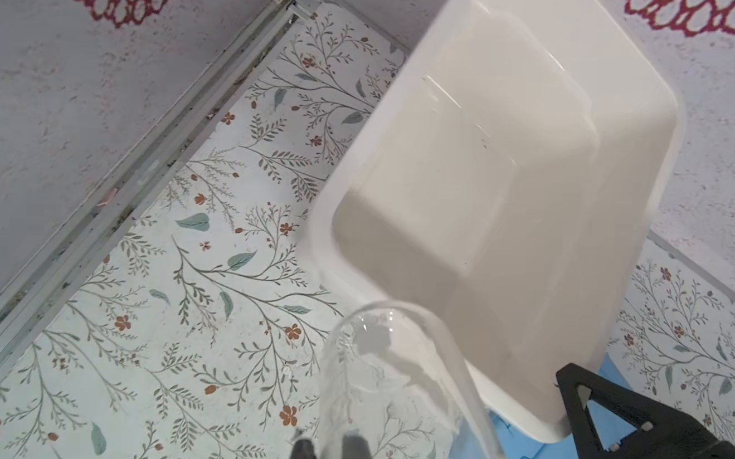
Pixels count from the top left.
- Depth to the spot at x=285, y=282, please.
- The depth is 39.6 cm.
- What's the length of the vector from the spot at x=285, y=282 to the spot at x=579, y=258?
- About 28.5 cm apart.
- What's the z-distance of the spot at x=499, y=48 from the camera?
- Its depth is about 42.0 cm.
- Which is farther away in this picture, the spot at x=68, y=7 or the spot at x=436, y=122?
- The farther one is the spot at x=436, y=122.
- Which is farther out, the spot at x=551, y=397 or the spot at x=579, y=258?
- I think the spot at x=579, y=258.
